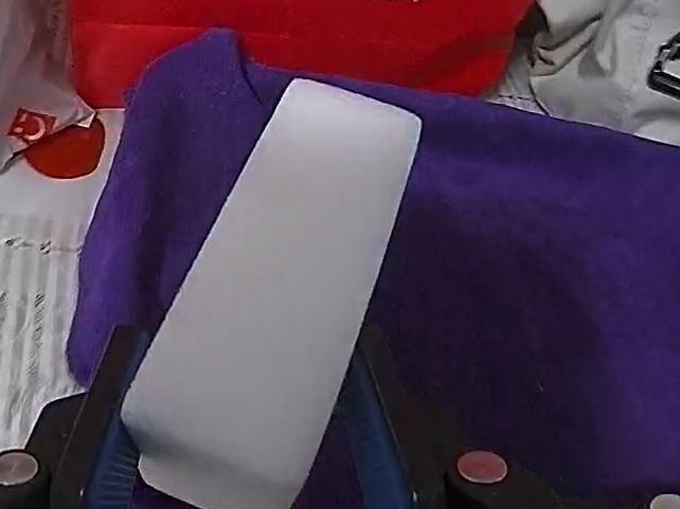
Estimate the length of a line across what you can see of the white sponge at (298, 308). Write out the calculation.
Actual size ≈ 2.9 cm
Opposite edges: (191, 267), (359, 331)
Size in pixels = √((359 − 191)² + (331 − 267)²) = 180 px
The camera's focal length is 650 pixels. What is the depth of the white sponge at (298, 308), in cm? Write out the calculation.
Depth = focal length × actual size / size in pixels = 650 × 2.9 / 180 = 10.5 cm
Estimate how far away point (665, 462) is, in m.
0.23
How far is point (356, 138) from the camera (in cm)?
12.4
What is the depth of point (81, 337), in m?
0.21
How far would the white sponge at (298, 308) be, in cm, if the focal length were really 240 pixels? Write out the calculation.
Depth = focal length × actual size / size in pixels = 240 × 2.9 / 180 = 3.9 cm
